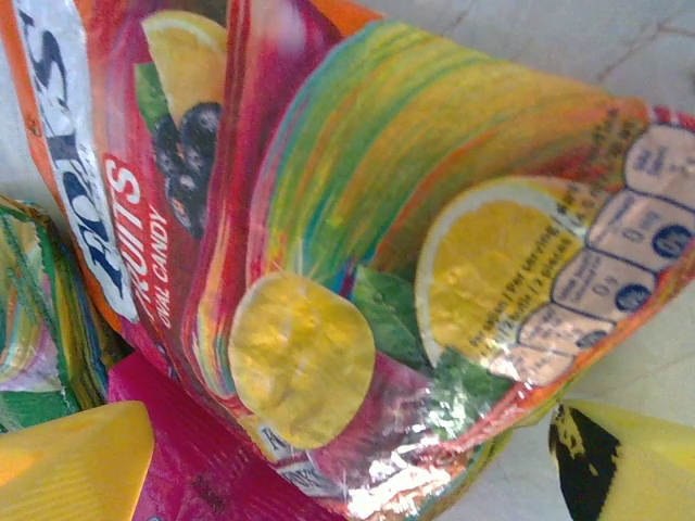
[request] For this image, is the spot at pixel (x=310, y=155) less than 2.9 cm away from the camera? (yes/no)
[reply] No.
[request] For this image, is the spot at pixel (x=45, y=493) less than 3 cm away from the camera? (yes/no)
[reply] No.
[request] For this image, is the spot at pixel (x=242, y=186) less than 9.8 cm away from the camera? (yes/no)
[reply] Yes.
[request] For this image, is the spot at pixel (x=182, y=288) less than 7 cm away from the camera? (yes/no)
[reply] No.
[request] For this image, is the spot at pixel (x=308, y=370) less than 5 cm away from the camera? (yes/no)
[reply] No.
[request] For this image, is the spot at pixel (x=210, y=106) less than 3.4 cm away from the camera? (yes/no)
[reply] No.
